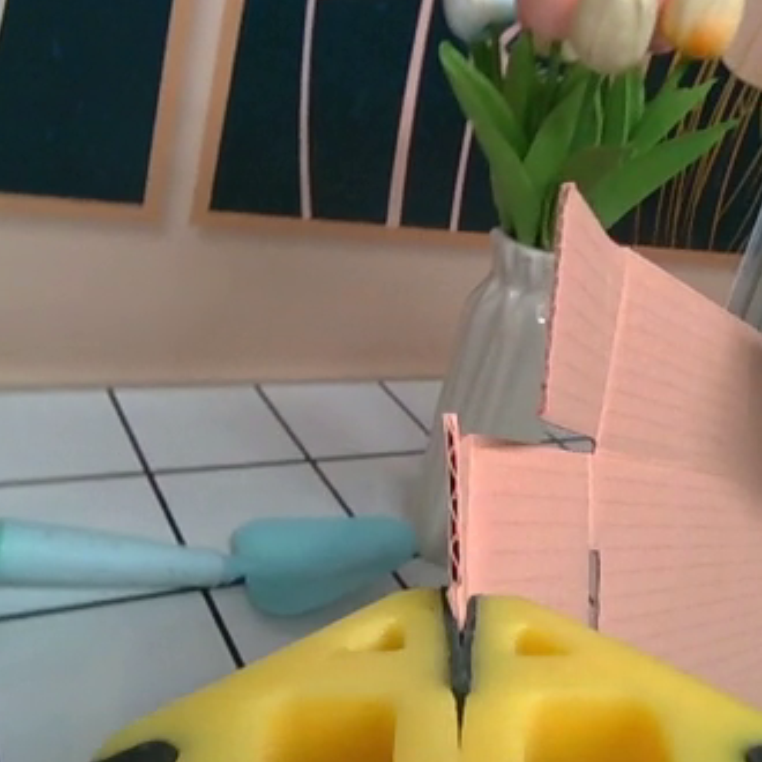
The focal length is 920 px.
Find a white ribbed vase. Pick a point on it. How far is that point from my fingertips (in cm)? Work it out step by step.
Where the fingertips would meet: pixel (462, 642), depth: about 9.4 cm
White ribbed vase: pixel (495, 372), depth: about 45.5 cm
Forward = object depth - fingertip depth = 45.5 - 9.4 = 36.1 cm
Right of the fingertips: about 2.2 cm
Down from the fingertips: about -0.3 cm
Distance = sqrt(forward^2 + right^2 + down^2) = sqrt(36.1^2 + 2.2^2 + (-0.3)^2) = 36.2 cm
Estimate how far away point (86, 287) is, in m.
0.588
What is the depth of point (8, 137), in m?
0.531
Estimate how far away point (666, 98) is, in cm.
42.0
